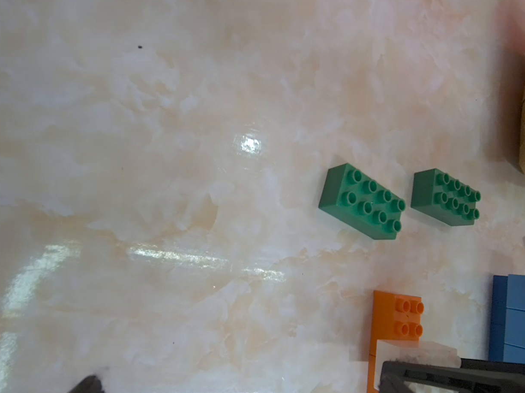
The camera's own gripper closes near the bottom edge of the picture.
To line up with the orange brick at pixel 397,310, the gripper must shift right.
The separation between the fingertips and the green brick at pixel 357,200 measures 0.15 m.
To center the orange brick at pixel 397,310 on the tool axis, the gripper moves 0.12 m right and 0.07 m down.
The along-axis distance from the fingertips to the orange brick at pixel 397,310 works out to 0.11 m.
